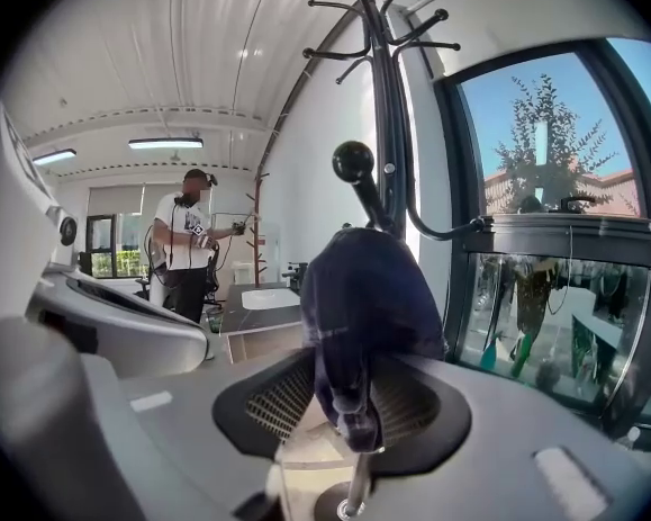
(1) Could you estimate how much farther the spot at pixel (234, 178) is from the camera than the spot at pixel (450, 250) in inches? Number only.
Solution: 111.7
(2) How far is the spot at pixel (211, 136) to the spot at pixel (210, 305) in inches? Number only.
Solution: 112.6
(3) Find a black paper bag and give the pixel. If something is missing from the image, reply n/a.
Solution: n/a
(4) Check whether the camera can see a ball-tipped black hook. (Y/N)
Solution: Y.
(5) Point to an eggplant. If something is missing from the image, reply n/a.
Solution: n/a
